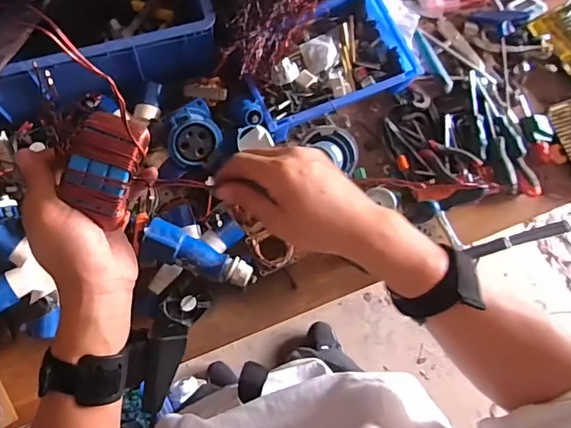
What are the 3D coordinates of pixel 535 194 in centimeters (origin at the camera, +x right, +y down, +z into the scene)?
(47.2, -4.2, 99.1)

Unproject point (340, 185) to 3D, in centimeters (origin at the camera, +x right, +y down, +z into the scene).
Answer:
(4.1, -2.4, 38.1)

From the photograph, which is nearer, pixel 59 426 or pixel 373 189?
pixel 59 426

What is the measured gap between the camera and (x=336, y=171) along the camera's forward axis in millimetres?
395

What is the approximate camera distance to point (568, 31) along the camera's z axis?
1072 millimetres

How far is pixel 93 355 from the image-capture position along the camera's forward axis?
1.031ft

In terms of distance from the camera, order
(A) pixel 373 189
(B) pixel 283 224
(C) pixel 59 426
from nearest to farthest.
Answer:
(C) pixel 59 426, (B) pixel 283 224, (A) pixel 373 189

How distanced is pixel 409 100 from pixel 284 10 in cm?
31.7

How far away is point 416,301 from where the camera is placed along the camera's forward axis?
1.309 feet

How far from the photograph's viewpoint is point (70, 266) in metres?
0.299

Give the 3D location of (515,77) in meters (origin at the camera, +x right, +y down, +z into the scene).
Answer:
(0.471, -0.289, 1.057)

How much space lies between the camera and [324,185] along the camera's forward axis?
372 mm

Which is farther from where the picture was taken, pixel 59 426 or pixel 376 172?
pixel 376 172

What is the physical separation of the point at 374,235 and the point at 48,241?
0.770 feet

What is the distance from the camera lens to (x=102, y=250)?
0.313 meters

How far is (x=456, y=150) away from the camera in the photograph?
957 millimetres

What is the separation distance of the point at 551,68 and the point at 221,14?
0.714m

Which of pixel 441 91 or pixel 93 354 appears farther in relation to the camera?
pixel 441 91

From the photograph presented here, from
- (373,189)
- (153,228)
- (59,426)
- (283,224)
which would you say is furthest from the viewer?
(373,189)

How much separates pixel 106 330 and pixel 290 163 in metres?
0.181

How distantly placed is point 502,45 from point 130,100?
0.789 metres

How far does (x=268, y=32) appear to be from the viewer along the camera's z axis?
2.853ft

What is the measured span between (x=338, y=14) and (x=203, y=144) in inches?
15.20
